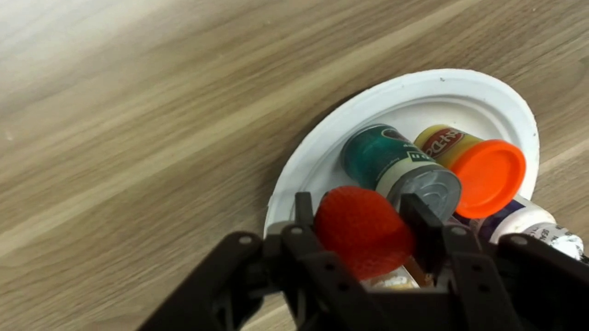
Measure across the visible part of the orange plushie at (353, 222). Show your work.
Actual size ≈ 4.4 cm
Opposite edges: (325, 194), (399, 266)
Apparent size = sqrt((399 - 325)^2 + (266 - 194)^2) = 103 px
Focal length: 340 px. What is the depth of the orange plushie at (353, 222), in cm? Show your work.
Distance = focal length * actual size / apparent size = 340 * 4.4 / 103 = 14.5 cm
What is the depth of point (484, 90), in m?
0.21
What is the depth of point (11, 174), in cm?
18.7
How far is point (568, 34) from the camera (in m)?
0.24
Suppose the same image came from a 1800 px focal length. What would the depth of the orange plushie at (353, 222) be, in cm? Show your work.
Distance = focal length * actual size / apparent size = 1800 * 4.4 / 103 = 76.9 cm
